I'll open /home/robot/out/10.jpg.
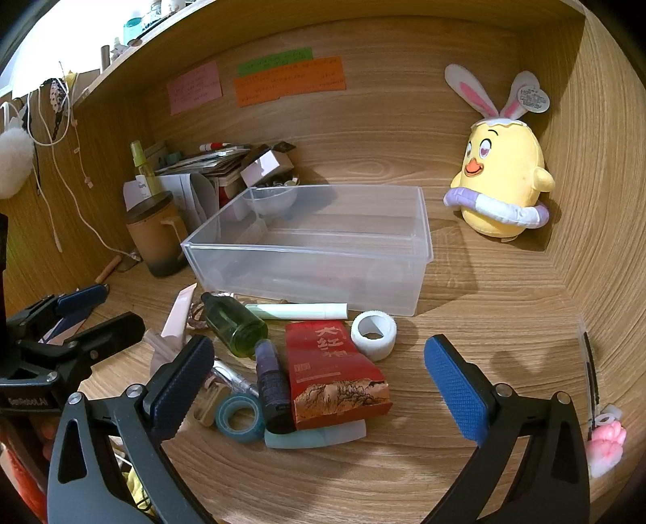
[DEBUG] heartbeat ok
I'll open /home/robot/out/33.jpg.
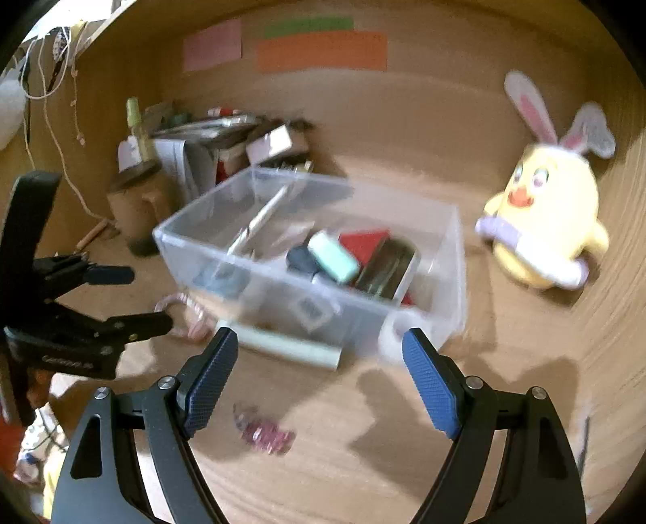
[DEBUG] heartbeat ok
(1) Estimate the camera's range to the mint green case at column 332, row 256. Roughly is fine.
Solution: 0.23 meters.
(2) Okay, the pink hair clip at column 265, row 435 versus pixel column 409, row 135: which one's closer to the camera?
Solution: The pink hair clip at column 265, row 435.
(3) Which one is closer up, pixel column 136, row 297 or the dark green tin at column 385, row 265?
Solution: The dark green tin at column 385, row 265.
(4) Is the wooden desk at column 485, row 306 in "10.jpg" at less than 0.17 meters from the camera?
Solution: No.
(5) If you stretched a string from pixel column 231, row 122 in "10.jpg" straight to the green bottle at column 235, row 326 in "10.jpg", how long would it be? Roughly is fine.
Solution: 0.42 meters.
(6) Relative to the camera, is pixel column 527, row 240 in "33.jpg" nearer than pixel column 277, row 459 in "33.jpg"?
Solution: No.
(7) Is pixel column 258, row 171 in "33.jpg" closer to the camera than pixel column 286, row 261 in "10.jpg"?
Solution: No.
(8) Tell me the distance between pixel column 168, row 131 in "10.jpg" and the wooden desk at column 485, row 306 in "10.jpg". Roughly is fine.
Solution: 0.68 meters.
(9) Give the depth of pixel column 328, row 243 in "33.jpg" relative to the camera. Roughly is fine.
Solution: 0.25 meters.
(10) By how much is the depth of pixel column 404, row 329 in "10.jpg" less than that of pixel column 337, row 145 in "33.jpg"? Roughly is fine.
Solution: 0.14 meters.
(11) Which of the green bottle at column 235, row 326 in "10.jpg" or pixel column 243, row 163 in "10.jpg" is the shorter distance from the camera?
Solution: The green bottle at column 235, row 326 in "10.jpg".
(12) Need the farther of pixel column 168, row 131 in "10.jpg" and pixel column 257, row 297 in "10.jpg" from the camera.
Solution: Pixel column 168, row 131 in "10.jpg".
